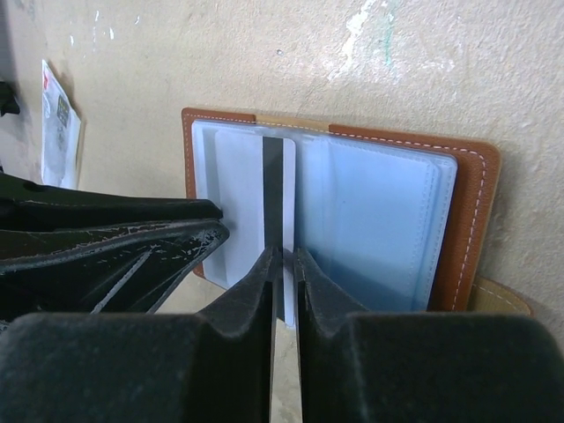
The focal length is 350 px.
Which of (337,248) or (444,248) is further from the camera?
(337,248)

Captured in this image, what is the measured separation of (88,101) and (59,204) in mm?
178

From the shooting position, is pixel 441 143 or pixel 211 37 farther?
pixel 211 37

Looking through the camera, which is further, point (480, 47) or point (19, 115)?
point (19, 115)

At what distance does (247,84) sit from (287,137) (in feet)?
0.131

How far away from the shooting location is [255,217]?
0.164m

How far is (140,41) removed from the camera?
208mm

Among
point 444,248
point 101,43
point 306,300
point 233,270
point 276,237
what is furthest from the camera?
point 101,43

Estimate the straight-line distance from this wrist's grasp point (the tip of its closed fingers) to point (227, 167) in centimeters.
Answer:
5.2

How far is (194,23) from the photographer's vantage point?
172 mm

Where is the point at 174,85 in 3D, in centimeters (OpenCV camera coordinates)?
(-6.5, -7.5, 19.7)

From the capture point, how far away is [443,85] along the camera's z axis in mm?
105

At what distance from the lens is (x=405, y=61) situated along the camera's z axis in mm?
110

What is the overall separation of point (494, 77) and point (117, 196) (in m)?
0.153

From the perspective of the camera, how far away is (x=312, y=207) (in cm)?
13.9

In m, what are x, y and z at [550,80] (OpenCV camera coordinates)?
(0.067, -0.035, 0.088)

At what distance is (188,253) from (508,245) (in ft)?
0.422

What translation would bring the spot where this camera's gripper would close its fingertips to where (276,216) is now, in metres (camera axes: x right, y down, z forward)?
(-0.004, -0.016, 0.004)

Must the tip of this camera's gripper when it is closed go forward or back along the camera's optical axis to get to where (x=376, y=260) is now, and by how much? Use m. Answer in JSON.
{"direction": "back", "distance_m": 0.026}

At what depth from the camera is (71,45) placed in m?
0.275

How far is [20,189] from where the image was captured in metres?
0.142

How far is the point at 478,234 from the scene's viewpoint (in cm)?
10.2

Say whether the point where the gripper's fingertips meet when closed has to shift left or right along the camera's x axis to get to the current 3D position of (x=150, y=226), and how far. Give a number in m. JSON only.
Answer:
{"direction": "left", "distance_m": 0.058}

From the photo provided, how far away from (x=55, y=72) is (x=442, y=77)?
0.345 meters

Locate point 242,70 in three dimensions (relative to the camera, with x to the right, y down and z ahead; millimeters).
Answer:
(-21, -67, 158)

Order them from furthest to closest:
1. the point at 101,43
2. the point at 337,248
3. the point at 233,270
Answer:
the point at 101,43 → the point at 233,270 → the point at 337,248
